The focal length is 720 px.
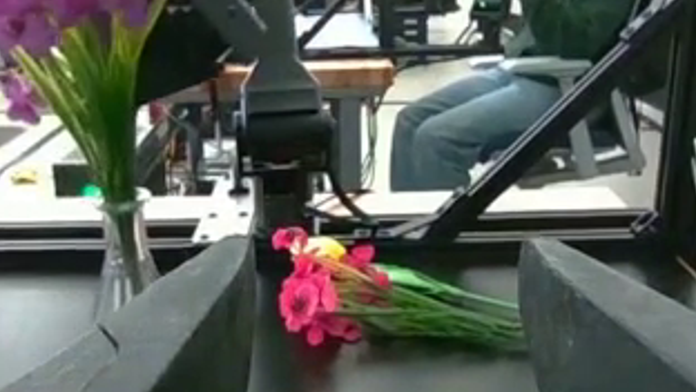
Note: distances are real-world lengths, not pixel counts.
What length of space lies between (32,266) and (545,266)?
658mm

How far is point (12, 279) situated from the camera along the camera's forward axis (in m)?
0.644

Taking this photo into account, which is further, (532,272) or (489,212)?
(489,212)

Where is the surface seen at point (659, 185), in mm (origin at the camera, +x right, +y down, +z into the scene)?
(286, -10, 670)

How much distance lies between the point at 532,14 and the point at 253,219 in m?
1.576

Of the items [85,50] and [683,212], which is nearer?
[85,50]

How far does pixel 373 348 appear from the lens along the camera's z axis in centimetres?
53.2

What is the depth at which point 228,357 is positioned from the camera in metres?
0.085

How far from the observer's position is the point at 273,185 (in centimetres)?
64.8

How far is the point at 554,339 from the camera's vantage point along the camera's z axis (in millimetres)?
94

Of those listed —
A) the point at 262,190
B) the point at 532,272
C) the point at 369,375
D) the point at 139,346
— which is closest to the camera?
the point at 139,346

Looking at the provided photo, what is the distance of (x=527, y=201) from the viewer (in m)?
0.766

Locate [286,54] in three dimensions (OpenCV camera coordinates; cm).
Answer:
(-5.3, -12.3, 62.0)

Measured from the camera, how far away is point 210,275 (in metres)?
0.089

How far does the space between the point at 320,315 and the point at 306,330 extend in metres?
0.032

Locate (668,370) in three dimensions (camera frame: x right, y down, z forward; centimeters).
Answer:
(3.0, 1.6, 7.0)

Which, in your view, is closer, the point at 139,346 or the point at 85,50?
the point at 139,346

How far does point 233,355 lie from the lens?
0.088 metres

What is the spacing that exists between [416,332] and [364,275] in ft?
0.186

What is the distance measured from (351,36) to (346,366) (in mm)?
1513

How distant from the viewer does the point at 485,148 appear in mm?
2117

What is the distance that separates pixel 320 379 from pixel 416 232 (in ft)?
0.703

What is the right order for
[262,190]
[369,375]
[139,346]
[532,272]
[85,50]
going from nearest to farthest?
1. [139,346]
2. [532,272]
3. [85,50]
4. [369,375]
5. [262,190]
